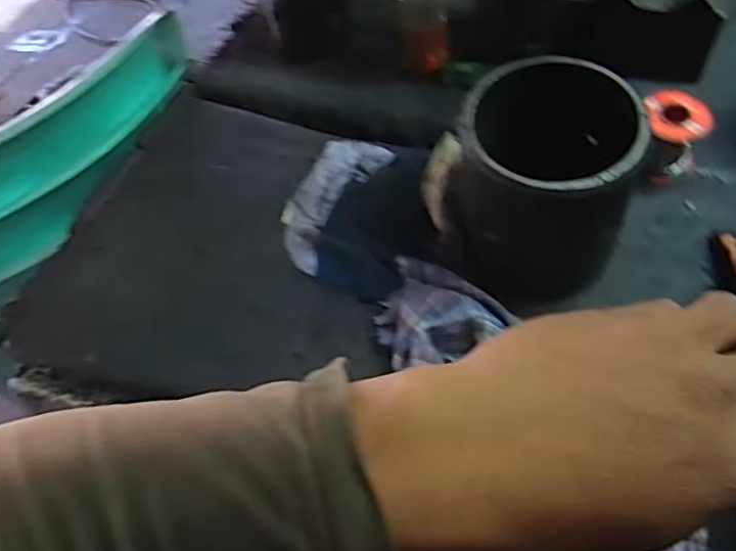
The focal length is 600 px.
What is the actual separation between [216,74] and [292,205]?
201 millimetres

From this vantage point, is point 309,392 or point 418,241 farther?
point 418,241

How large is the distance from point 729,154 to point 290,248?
1.386ft

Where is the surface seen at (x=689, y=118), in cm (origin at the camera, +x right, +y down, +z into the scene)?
(24.2, -11.9, 42.3)

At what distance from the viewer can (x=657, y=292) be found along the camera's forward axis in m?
0.42

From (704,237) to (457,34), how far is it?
0.30 metres

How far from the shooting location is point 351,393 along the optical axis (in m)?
0.20

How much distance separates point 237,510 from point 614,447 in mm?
115

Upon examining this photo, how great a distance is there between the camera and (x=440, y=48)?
1.783 ft

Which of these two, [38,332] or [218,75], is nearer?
[38,332]

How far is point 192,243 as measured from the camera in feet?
1.61

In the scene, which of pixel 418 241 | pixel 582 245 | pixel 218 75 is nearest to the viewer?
pixel 582 245

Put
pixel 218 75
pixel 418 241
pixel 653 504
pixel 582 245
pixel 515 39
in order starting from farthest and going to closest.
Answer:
pixel 218 75, pixel 515 39, pixel 418 241, pixel 582 245, pixel 653 504

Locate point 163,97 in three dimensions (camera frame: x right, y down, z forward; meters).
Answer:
(-0.199, -0.175, 0.579)

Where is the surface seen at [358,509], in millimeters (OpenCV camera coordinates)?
(-2, 67, 184)

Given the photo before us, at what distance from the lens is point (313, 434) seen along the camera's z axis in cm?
19.3

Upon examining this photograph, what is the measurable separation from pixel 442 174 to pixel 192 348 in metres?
0.22

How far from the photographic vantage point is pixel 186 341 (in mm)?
451

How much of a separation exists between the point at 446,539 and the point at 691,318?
112 millimetres

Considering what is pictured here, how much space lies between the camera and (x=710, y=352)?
203mm

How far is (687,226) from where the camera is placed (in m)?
0.45

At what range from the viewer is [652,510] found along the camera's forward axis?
0.602 feet

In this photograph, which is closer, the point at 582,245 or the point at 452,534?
the point at 452,534
